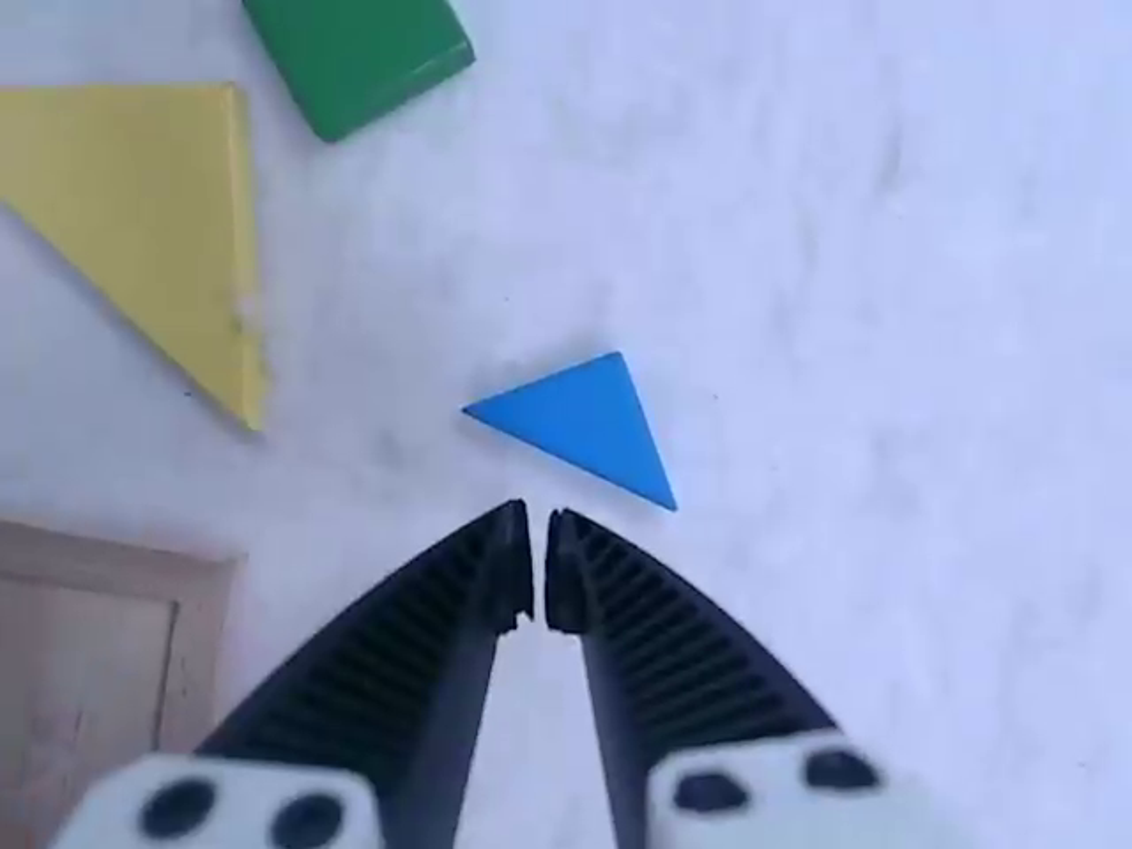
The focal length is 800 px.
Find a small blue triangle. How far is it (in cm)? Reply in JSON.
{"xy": [579, 414], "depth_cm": 16.1}
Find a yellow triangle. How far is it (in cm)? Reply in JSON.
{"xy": [128, 175], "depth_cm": 16.1}
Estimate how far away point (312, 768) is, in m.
0.080
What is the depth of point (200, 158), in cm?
15.9
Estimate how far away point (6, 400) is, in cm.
16.8
